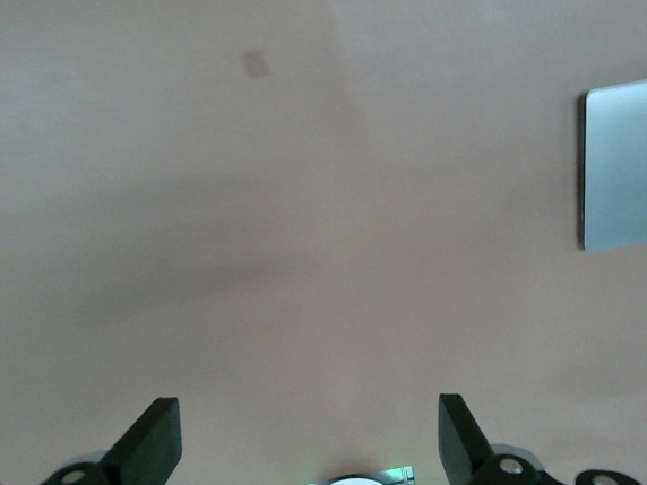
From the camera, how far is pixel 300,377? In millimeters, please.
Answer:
643 mm.
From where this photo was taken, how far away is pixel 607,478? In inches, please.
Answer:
3.7 in.
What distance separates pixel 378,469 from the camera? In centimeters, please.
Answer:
71.1 cm.
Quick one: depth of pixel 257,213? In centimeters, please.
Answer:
55.5 cm.
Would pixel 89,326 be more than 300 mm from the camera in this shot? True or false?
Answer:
True.
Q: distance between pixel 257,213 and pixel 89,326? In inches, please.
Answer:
11.2 in.
